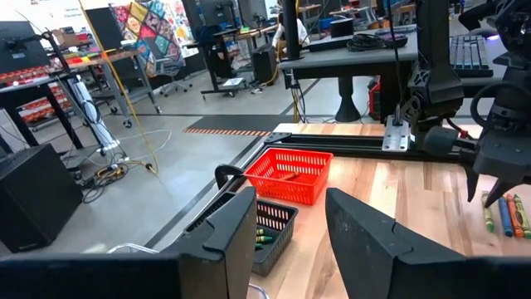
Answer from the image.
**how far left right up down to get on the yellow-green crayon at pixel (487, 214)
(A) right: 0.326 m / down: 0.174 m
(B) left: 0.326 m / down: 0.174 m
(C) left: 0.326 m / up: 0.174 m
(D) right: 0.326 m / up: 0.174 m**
A

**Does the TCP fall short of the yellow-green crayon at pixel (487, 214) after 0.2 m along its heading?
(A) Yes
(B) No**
A

